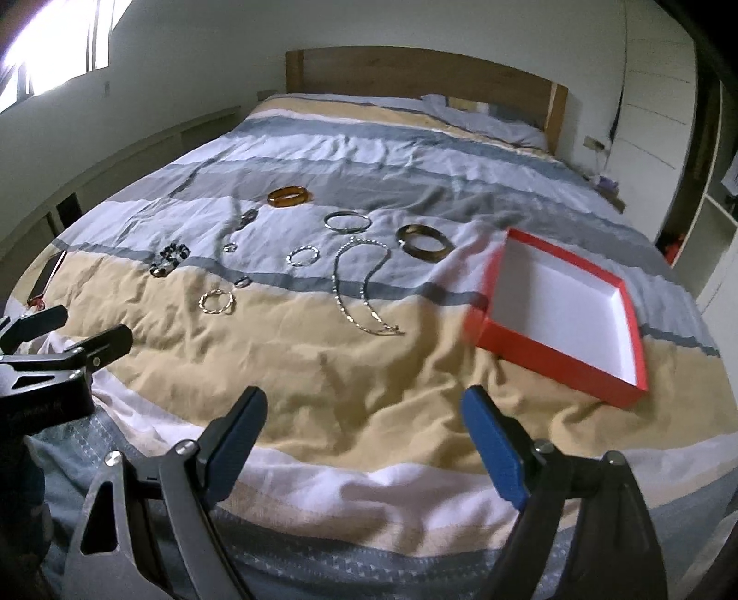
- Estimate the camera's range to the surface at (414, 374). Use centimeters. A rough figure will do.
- About 23 centimeters.
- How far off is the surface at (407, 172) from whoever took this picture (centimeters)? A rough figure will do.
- About 58 centimeters.
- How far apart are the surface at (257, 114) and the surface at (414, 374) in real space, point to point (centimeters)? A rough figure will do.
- About 155 centimeters.
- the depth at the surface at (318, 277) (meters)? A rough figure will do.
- About 0.31 meters.
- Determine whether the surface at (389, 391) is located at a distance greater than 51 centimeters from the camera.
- No.
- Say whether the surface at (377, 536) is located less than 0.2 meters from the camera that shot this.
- Yes.
